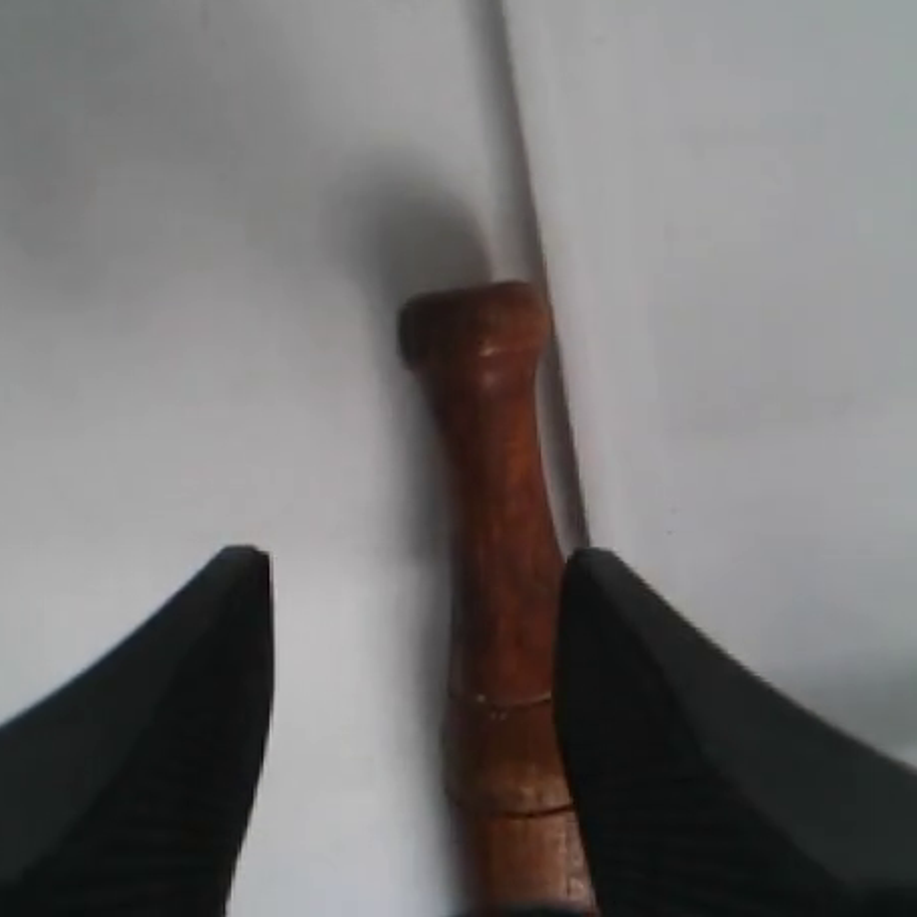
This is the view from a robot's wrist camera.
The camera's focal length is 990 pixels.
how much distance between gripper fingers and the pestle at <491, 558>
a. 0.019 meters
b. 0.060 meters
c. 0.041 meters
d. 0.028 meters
c
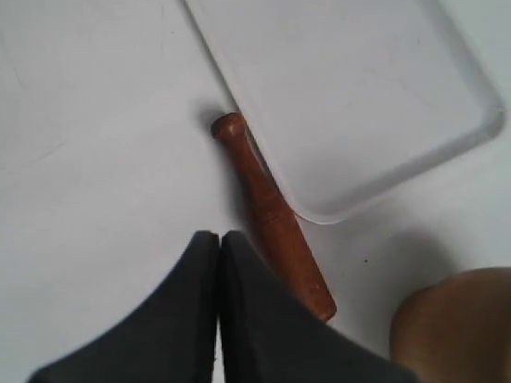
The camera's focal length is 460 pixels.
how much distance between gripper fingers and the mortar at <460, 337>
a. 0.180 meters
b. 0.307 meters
a
